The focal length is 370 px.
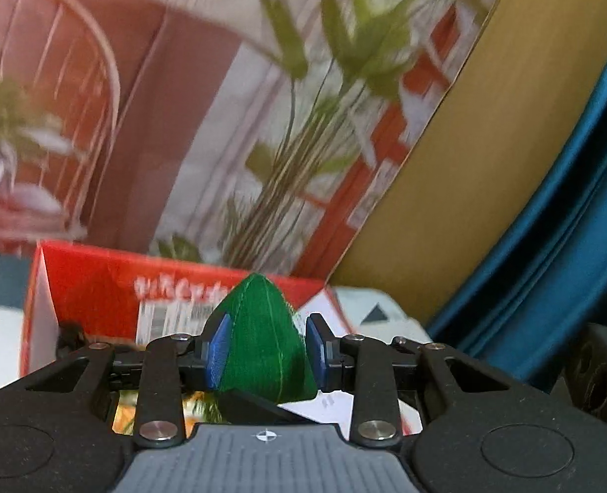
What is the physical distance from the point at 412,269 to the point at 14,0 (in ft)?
2.916

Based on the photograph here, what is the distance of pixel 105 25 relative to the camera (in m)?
0.348

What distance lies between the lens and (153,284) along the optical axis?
0.320 metres

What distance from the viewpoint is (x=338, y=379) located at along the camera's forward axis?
0.326 ft

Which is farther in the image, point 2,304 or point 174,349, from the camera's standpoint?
point 2,304

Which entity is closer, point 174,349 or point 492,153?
point 174,349

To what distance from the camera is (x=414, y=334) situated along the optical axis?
696 millimetres

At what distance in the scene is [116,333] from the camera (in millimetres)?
335

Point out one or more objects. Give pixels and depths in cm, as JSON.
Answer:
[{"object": "open red cardboard box", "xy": [101, 291], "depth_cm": 29.8}]

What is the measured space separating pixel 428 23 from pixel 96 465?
27.30 inches

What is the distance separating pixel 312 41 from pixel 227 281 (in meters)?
0.369

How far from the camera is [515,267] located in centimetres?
71.6

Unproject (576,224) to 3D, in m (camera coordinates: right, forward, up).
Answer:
(0.517, 0.555, 0.035)

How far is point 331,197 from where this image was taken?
696 millimetres

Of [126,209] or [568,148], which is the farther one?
[568,148]

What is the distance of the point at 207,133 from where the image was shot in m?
0.515

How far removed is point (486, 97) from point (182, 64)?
0.586m

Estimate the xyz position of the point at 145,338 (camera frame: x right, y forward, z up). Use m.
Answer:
(-0.165, 0.360, -0.099)
